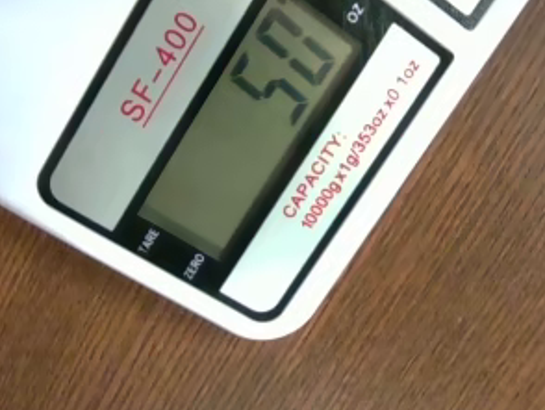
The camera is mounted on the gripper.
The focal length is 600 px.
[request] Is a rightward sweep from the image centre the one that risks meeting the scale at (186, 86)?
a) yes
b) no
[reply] b
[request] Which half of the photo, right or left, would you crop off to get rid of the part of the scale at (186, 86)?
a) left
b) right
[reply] a
